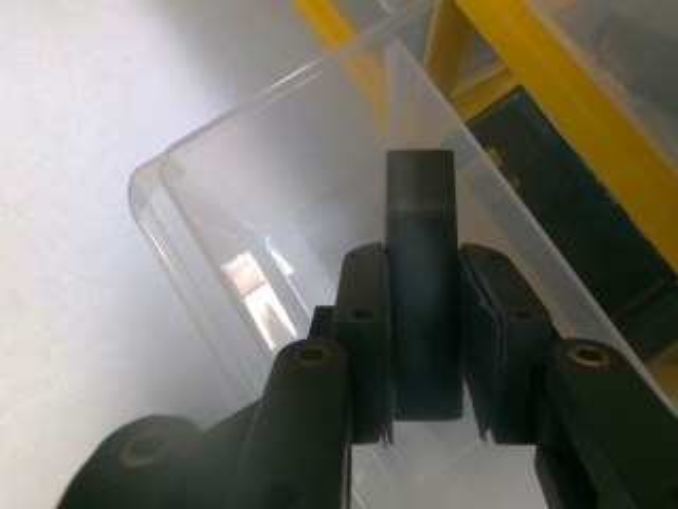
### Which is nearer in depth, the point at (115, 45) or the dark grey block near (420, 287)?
The dark grey block near (420, 287) is nearer the lens.

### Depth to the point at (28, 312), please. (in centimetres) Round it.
21 centimetres or so.

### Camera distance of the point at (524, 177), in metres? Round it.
That's 0.19 metres.

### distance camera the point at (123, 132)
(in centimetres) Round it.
Close to 23 centimetres.

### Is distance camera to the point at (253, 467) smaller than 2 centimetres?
no

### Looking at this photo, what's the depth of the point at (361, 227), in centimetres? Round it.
About 21 centimetres from the camera.

